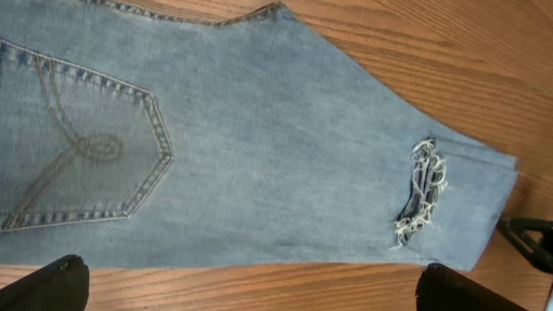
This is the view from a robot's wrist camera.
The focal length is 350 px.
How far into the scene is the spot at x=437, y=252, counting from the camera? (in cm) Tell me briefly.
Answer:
From where the picture was taken, the spot at x=437, y=252 is about 51.3 centimeters away.
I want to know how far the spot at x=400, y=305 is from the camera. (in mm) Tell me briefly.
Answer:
The spot at x=400, y=305 is at a depth of 501 millimeters.
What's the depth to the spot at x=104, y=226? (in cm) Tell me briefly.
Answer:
The depth of the spot at x=104, y=226 is 28.4 centimeters.
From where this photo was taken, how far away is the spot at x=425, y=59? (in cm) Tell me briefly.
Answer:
The spot at x=425, y=59 sits 42.7 centimeters from the camera.
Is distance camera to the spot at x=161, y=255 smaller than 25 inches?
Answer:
yep
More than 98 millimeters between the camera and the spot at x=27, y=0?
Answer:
yep
